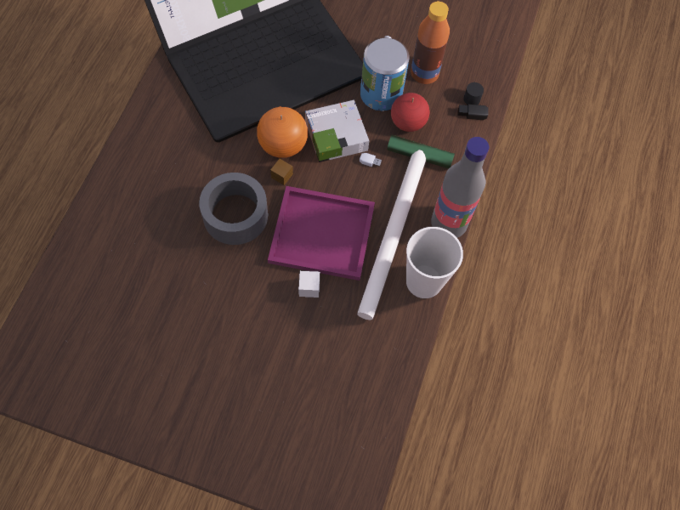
How far back from the lens is the hammer at pixel (399, 214) (metres)?
approx. 1.22 m

How far back from the lens is the plug at pixel (473, 111) (metres)?
approx. 1.32 m

How far back from the lens is the tray at pixel (321, 233) (metres)?
approx. 1.23 m

